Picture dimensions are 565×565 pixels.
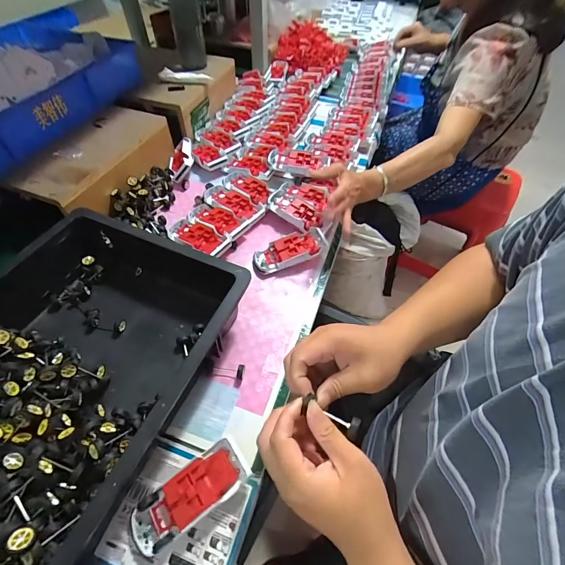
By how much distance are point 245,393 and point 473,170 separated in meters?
0.938

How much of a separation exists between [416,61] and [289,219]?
1.670 meters

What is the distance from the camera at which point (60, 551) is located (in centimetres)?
25.9

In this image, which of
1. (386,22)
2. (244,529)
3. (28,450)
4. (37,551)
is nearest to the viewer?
(37,551)

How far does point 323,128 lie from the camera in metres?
0.793

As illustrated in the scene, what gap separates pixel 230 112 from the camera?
811 mm

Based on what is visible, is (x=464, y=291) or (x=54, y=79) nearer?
(x=464, y=291)

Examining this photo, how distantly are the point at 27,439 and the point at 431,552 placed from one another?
1.336ft

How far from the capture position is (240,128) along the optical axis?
2.511ft

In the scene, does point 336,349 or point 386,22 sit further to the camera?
point 386,22

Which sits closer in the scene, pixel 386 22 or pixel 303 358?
pixel 303 358

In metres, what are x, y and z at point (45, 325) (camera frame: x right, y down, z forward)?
(-0.356, 0.064, 0.466)

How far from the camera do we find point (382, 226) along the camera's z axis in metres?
1.114

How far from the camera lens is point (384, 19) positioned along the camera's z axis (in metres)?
1.378

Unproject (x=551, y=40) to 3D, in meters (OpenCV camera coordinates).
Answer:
(0.558, -0.502, 0.643)

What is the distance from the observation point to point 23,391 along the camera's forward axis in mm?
339

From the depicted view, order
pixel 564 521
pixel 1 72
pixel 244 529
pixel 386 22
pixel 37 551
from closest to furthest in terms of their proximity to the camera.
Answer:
pixel 564 521 < pixel 37 551 < pixel 244 529 < pixel 1 72 < pixel 386 22

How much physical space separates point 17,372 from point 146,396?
0.141 m

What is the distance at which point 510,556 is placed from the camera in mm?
210

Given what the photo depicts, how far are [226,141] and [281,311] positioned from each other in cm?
47.3

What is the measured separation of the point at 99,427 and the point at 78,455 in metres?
0.032

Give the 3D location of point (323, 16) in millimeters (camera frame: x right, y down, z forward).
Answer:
(174, -1124, 1313)

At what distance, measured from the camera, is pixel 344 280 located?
1.138m
